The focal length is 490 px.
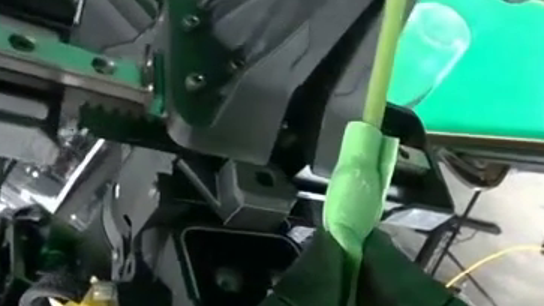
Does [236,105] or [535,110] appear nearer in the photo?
[236,105]

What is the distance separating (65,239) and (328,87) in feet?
0.500

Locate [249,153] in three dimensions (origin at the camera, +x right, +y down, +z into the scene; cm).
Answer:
(-0.6, 0.0, 14.4)

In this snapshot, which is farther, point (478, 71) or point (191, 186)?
point (478, 71)

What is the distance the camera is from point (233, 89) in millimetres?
132

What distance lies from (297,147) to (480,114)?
0.404 meters

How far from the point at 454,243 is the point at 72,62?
3.437 meters

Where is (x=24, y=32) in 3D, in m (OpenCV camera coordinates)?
(-0.062, -0.030, 0.127)

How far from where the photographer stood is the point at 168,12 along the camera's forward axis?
142 mm

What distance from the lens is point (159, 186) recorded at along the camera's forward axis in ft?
0.532

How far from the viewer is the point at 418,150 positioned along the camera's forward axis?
19.6cm

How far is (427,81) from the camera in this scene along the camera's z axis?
0.413m

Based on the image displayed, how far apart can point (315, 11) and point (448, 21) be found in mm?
331

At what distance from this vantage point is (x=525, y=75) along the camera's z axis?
417 mm

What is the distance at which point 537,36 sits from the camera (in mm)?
374

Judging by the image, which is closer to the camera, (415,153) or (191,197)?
(191,197)

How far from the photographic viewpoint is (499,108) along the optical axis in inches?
18.74

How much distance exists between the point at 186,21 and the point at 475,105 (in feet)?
1.403

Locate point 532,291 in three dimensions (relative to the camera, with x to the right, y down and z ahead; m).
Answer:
(1.741, 0.926, 3.089)

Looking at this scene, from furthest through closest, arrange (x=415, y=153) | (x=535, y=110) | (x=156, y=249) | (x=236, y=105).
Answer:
(x=535, y=110), (x=415, y=153), (x=156, y=249), (x=236, y=105)

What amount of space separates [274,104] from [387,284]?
7.2cm

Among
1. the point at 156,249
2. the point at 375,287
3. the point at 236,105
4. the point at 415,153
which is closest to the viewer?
the point at 375,287

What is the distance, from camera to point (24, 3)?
5.70 inches
